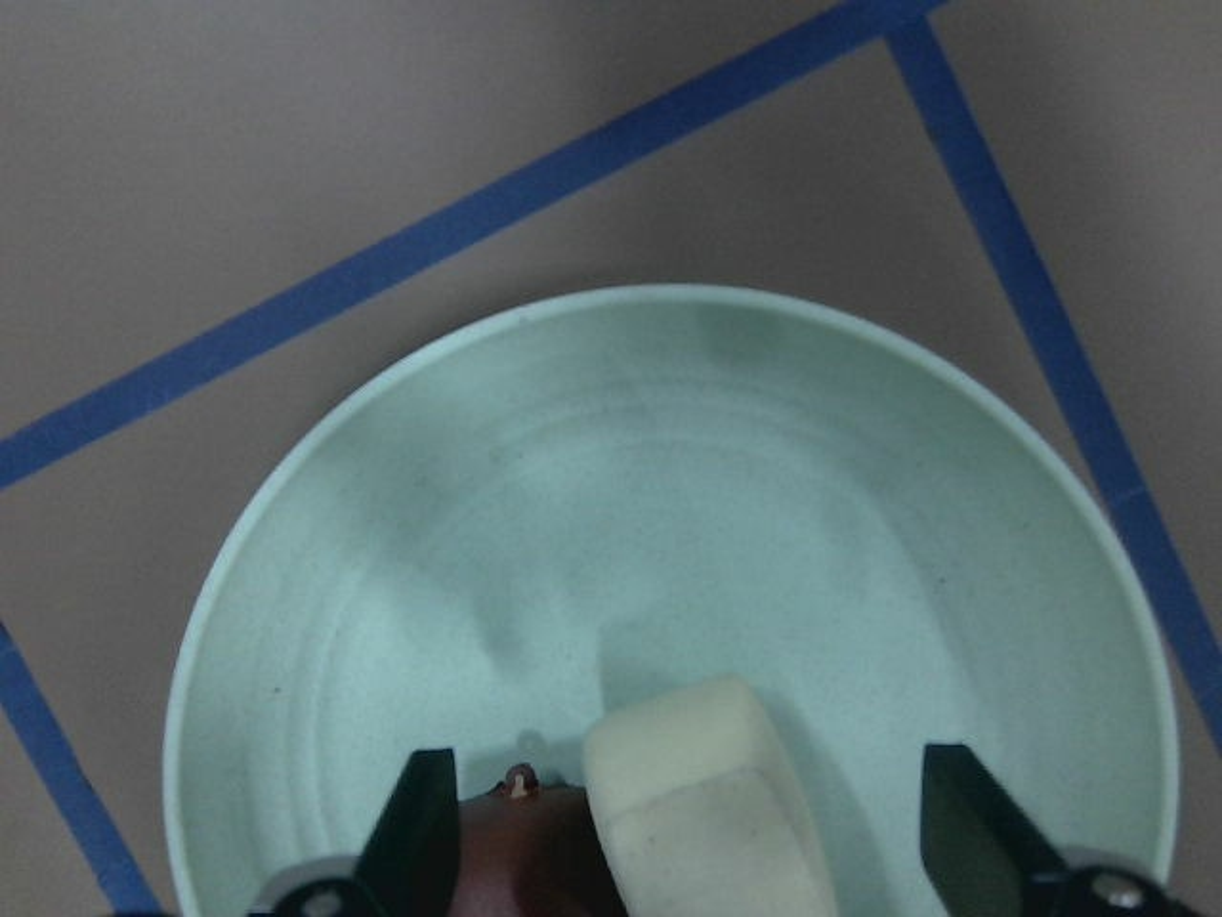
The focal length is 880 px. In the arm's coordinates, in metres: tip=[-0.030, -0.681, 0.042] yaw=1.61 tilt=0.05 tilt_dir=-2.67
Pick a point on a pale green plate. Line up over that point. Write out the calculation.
Pale green plate: pixel (608, 497)
Going straight down, the gripper lands at: (684, 778)
Error right in the picture ≈ -0.015 m
Error up in the picture ≈ 0.048 m
Picture right, in the arm's axes = (cos(yaw), sin(yaw)) = (cos(1.61), sin(1.61)) = (-0.039, 0.999)
Picture up, in the arm's axes = (-sin(yaw), cos(yaw)) = (-0.999, -0.039)
Move = error right × picture right + error up × picture up = -0.015 × (-0.039, 0.999) + 0.048 × (-0.999, -0.039) = (-0.047, -0.017) m
Target = tip + move = (-0.030, -0.681) + (-0.047, -0.017) = (-0.077, -0.698) m
Length of the move = √((-0.047)² + (-0.017)²) = 0.050 m
Lined up already (within 0.02 m)? 0.050 ≥ 0.02, so no
